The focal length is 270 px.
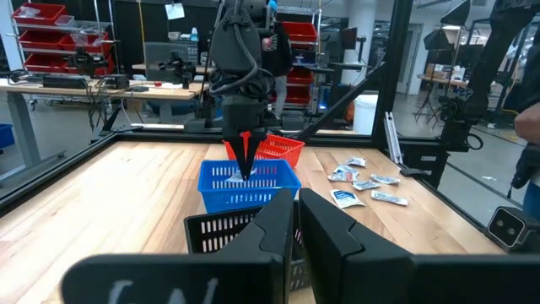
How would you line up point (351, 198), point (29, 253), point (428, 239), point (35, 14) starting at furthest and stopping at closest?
1. point (35, 14)
2. point (351, 198)
3. point (428, 239)
4. point (29, 253)

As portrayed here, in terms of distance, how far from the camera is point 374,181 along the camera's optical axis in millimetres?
579

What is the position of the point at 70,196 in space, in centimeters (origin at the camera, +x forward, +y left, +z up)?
(46.8, 35.0, -7.2)

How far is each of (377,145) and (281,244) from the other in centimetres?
78.0

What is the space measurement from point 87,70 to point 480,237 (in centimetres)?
253.0

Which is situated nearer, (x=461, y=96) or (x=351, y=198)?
(x=351, y=198)

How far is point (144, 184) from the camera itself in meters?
0.525

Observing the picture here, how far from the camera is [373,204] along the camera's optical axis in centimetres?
48.5

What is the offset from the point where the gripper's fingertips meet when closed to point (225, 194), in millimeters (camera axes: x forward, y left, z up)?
(286, 78, -39)

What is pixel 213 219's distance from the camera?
325mm

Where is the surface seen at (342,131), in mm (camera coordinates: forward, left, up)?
(874, -223, 74)

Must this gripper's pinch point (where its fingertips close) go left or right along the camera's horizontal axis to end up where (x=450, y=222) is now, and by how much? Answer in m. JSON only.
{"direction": "right", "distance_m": 0.284}

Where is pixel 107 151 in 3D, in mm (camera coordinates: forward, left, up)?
(677, 411, 7)

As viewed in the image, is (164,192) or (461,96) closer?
(164,192)

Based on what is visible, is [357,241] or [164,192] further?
[164,192]

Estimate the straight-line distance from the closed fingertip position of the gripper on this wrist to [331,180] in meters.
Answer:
0.478

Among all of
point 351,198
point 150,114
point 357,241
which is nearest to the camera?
point 357,241

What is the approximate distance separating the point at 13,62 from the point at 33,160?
1324 millimetres

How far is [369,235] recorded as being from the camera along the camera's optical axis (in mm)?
67

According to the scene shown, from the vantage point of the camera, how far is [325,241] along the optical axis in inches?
2.81

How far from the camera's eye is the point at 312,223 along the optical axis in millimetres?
82

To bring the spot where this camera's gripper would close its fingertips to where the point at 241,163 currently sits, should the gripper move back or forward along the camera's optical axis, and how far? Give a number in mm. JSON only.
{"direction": "forward", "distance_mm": 322}

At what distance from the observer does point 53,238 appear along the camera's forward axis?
36.7 centimetres

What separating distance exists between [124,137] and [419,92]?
340.4 centimetres

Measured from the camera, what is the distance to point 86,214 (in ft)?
1.380

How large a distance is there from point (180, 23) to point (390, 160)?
285.1cm

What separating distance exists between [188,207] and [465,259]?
0.462m
